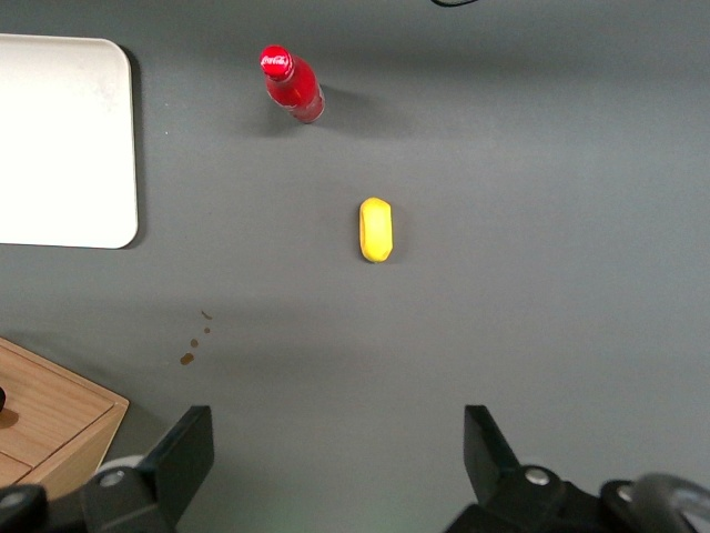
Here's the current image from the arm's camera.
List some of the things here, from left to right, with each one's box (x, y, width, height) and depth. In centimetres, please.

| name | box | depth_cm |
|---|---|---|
| white tray | [0, 34, 138, 215] | 56.5 |
| wooden box | [0, 339, 129, 160] | 53.9 |
| red bottle | [260, 46, 64, 77] | 40.6 |
| yellow block | [359, 198, 34, 65] | 53.8 |

